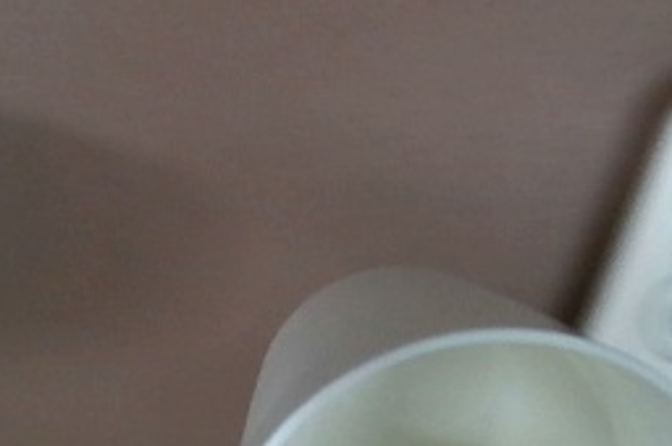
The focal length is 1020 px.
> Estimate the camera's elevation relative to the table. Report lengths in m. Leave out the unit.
0.319
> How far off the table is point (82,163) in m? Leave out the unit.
0.000
